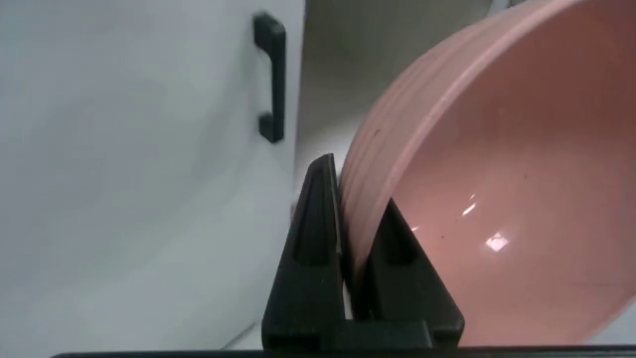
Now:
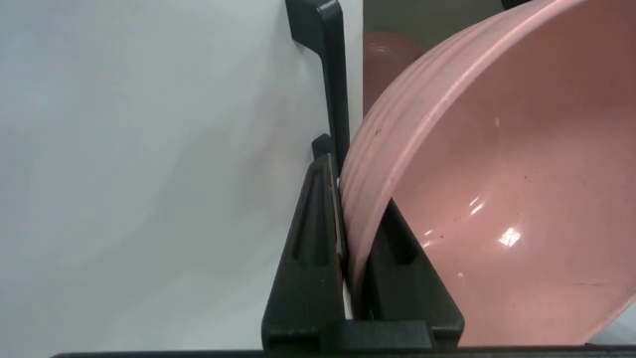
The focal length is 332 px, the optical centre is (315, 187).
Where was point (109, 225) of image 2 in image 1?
[118, 139]
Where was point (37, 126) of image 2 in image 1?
[100, 61]
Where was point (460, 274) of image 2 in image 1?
hidden
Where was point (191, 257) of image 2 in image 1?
[162, 181]
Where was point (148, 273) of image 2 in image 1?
[131, 186]
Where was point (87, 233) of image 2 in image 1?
[103, 141]
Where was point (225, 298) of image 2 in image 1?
[177, 228]
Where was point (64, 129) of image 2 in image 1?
[113, 66]
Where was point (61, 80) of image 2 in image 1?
[121, 36]
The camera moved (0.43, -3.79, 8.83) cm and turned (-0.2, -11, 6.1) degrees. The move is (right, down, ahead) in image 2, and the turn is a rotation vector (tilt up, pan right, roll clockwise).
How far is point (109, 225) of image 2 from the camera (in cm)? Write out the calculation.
Same point in image 1: (118, 139)
Lens distortion: small
With the camera's turn undone = (118, 139) rotated by (0.2, 11, -6.1) degrees = (193, 158)
Shift in x = 193 - 109 = 84 px
Pixels from centre = 193 - 315 = -122 px
Depth = (focal length * move right - pixels from centre * move ahead) / shift = (332 * 0.43 - (-122) * 8.83) / 84 = (142.76 - (-1077.26)) / 84 = 1220.02 / 84 = 14.5 cm
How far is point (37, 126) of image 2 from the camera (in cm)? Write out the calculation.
Same point in image 1: (100, 61)
Lens distortion: small
With the camera's turn undone = (100, 61) rotated by (0.2, 11, -6.1) degrees = (171, 90)
Shift in x = 171 - 37 = 134 px
Pixels from centre = 171 - 315 = -144 px
Depth = (focal length * move right - pixels from centre * move ahead) / shift = (332 * 0.43 - (-144) * 8.83) / 134 = (142.76 - (-1271.52)) / 134 = 1414.28 / 134 = 10.6 cm
